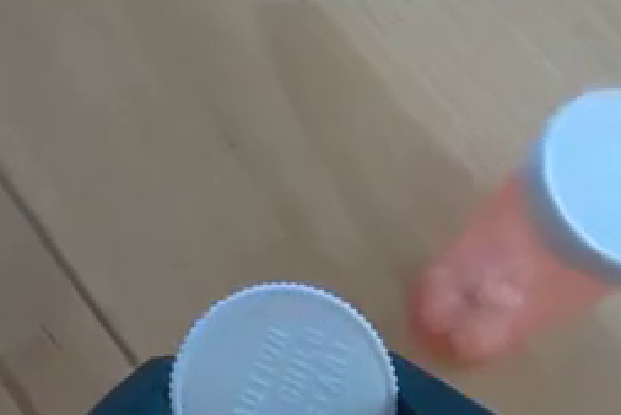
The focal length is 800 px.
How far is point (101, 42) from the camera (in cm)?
17.5
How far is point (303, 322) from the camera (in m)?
0.09
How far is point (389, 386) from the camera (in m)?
0.09
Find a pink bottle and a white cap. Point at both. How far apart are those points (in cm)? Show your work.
Pink bottle: pixel (573, 236), depth ≈ 10.1 cm
White cap: pixel (283, 376), depth ≈ 8.7 cm
Offset across the image ≈ 4.1 cm
Depth offset = 10.1 - 8.7 = 1.4 cm
Distance = √(offset across the image² + depth offset²) = √(4.1² + 1.4²) = 4.3 cm
